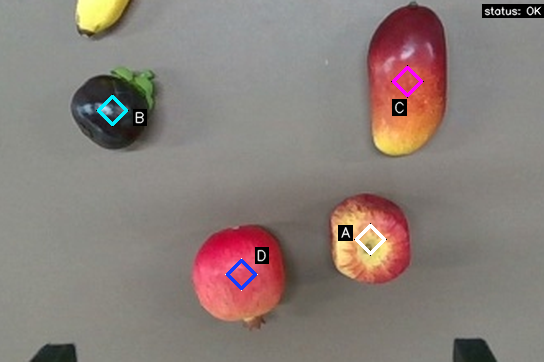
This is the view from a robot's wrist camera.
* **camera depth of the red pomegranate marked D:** 504 mm
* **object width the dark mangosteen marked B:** 64 mm
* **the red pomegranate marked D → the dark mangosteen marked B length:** 166 mm
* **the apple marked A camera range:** 498 mm
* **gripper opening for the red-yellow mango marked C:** 61 mm
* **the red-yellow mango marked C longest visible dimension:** 119 mm
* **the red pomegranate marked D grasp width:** 76 mm
